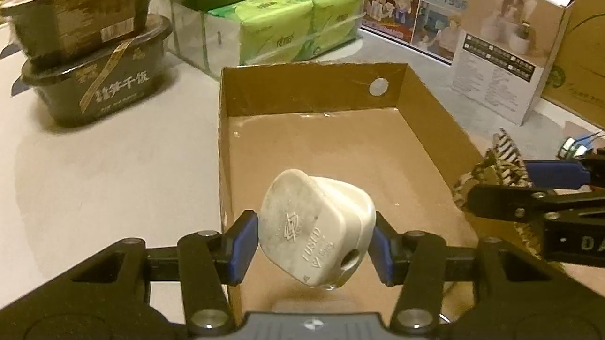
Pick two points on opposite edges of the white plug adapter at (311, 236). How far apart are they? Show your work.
True span: about 4.2 cm
Endpoints: (298, 280), (329, 178)
Apparent span = sqrt((329 - 298)^2 + (280 - 178)^2) = 107 px
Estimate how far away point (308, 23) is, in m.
0.47
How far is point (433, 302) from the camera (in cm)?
6.4
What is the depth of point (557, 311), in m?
0.05
